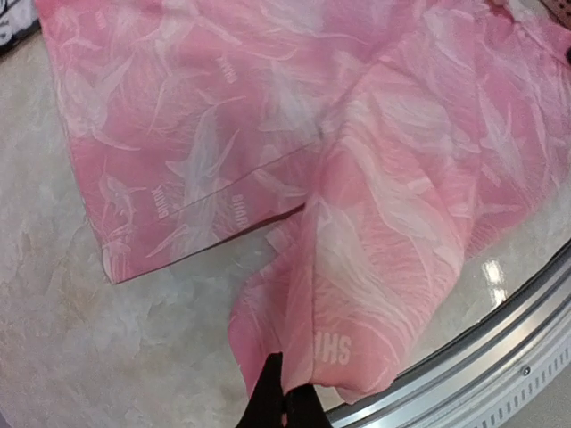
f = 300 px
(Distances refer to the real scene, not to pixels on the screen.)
Input: Between pixel (460,407) and pixel (50,152), what's the distance?
Output: 441 mm.
Input: Where along the depth axis is pixel (252,140), counting from the camera?
Output: 219 mm.
Input: What distance is there between pixel (441,33) and pixel (252,140)?
Output: 205 mm.
Input: 90 mm — is pixel (412,102) closer than that to the camera? (yes/no)
Output: No.
Input: Looking at this photo, what's the depth of pixel (441,33)?
Output: 225 mm.
Input: Determine whether pixel (460,407) is positioned at a distance of less than 100 mm from the camera. (yes/no)
Output: No.
Input: Could you estimate how far pixel (50,152) is from the camera?
Output: 214 mm.
